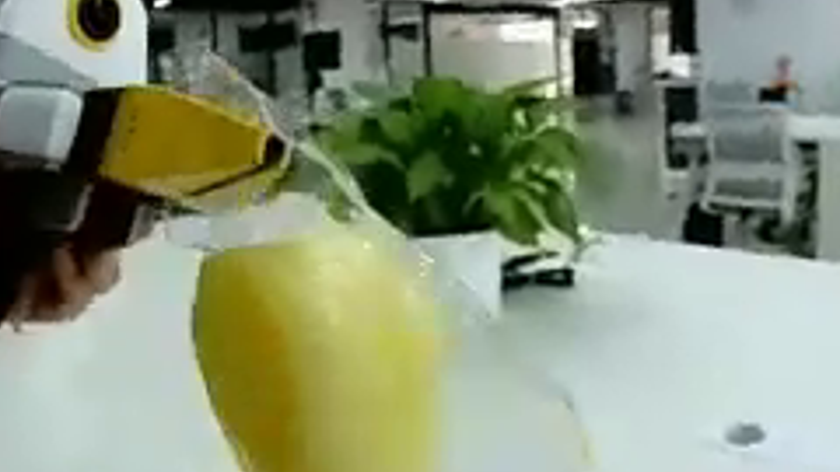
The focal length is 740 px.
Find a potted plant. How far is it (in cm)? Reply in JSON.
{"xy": [467, 166], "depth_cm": 86.2}
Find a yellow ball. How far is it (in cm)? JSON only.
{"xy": [313, 330], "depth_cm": 15.4}
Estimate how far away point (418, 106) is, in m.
0.862
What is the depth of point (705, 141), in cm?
355.7
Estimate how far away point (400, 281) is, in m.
0.168
